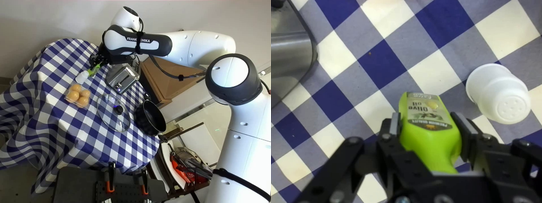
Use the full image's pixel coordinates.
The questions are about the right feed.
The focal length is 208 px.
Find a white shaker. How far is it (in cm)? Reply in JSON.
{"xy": [499, 93], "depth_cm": 15.8}
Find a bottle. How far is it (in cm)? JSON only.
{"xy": [430, 138], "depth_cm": 13.4}
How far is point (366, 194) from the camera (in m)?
0.299
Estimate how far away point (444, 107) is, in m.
0.175
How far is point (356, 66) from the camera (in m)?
0.249
